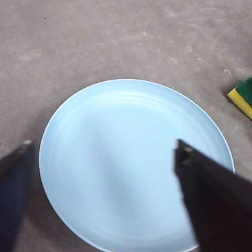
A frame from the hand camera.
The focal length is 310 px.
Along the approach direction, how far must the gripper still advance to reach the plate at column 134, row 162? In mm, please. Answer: Something like 175 mm.
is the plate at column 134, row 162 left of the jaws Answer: Nope.
